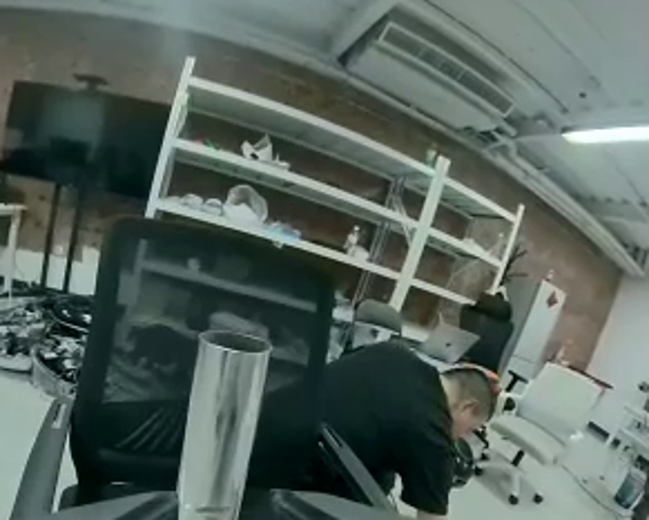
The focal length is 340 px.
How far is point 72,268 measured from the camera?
2401 mm

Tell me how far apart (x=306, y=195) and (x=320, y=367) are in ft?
8.283

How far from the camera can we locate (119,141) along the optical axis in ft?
7.214

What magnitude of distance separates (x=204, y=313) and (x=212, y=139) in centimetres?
264.2

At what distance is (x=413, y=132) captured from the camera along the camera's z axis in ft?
11.782

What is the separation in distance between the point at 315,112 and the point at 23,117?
8.148 feet

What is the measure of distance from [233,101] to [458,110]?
83.17 inches

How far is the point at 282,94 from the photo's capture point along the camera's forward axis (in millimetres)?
3074

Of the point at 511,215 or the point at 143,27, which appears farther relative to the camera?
the point at 511,215

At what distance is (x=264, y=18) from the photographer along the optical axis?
9.760 feet

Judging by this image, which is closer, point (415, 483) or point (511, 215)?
point (415, 483)

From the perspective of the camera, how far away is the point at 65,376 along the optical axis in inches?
51.77

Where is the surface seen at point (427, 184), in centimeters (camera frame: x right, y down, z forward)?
(95.1, -70.6, 325.7)

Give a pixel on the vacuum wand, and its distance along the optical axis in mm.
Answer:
(208,478), 113 mm

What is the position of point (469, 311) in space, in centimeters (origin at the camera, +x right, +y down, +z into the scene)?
(133.2, 42.9, 311.3)

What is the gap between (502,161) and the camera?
12.900 ft

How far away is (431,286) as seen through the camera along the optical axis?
312.5cm

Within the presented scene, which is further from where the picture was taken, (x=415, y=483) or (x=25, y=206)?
(x=25, y=206)
